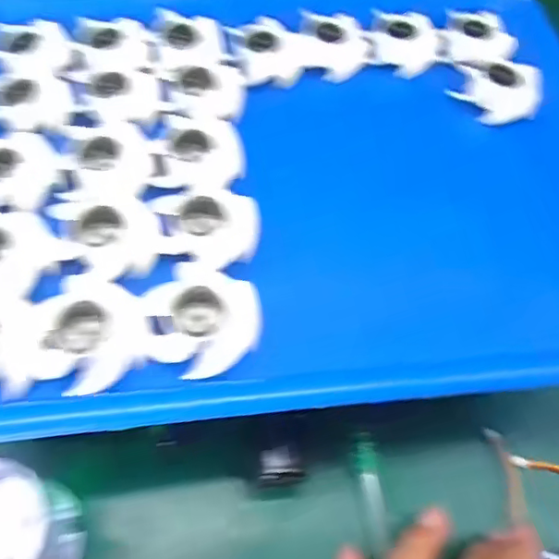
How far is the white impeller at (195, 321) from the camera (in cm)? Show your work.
Endpoints: (145, 317), (263, 317)
Physical size ≈ 4.7 cm
Size in pixels = 263 - 145 = 118 px
Focal length ≈ 540 px
Depth = focal length × physical size / size in pixels = 540 × 4.7 / 118 = 21.5 cm
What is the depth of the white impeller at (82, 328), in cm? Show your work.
Endpoints: (87, 274), (87, 395)
Physical size ≈ 4.8 cm
Size in pixels = 395 - 274 = 121 px
Depth = focal length × physical size / size in pixels = 540 × 4.8 / 121 = 21.4 cm
